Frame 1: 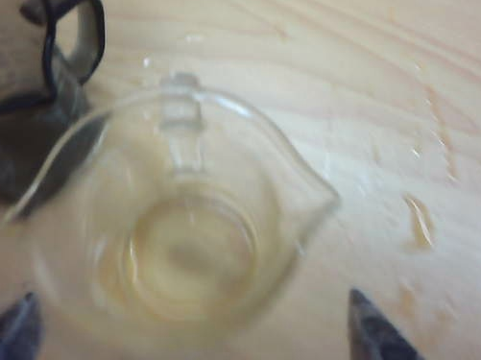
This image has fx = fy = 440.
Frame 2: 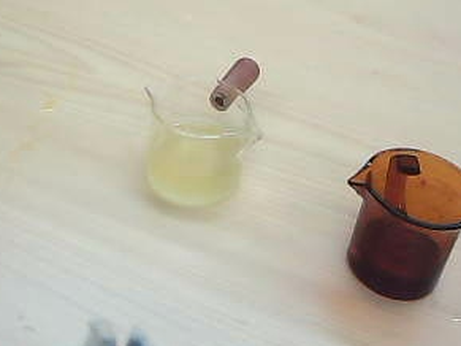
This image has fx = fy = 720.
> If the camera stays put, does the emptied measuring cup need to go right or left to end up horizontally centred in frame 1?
right
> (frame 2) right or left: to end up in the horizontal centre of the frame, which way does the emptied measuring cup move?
left
